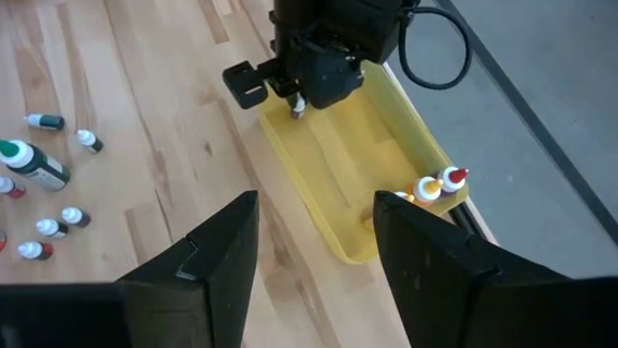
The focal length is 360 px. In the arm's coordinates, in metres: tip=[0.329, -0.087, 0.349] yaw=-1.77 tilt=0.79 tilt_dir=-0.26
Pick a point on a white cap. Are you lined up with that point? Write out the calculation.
White cap: at (28, 249)
Where the gripper would land if lowered straight down: (282, 284)
Gap right in the image ≈ -0.281 m
Gap up in the image ≈ 0.030 m
Image right, in the arm's axes = (cos(yaw), sin(yaw)) = (cos(-1.77), sin(-1.77)) = (-0.198, -0.980)
Image up, in the arm's axes = (-sin(yaw), cos(yaw)) = (0.980, -0.198)
Move = gap right · image right + gap up · image up = -0.281 · (-0.198, -0.980) + 0.030 · (0.980, -0.198) = (0.085, 0.269) m
Goal = tip + move = (0.329, -0.087) + (0.085, 0.269) = (0.414, 0.182) m
Distance to move = √(0.085² + 0.269²) = 0.282 m
Lined up (within 0.02 m)? 0.282 ≥ 0.02, so no
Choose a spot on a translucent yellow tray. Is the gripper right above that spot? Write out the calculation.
Translucent yellow tray: at (359, 147)
Where the gripper would land if lowered straight down: (282, 284)
Gap right in the image ≈ 0.111 m
Gap up in the image ≈ 0.188 m
Image right, in the arm's axes = (cos(yaw), sin(yaw)) = (cos(-1.77), sin(-1.77)) = (-0.198, -0.980)
Image up, in the arm's axes = (-sin(yaw), cos(yaw)) = (0.980, -0.198)
Move = gap right · image right + gap up · image up = 0.111 · (-0.198, -0.980) + 0.188 · (0.980, -0.198) = (0.162, -0.146) m
Goal = tip + move = (0.329, -0.087) + (0.162, -0.146) = (0.491, -0.233) m
Distance to move = √(0.162² + (-0.146)²) = 0.218 m
Lined up (within 0.02 m)? 0.218 ≥ 0.02, so no
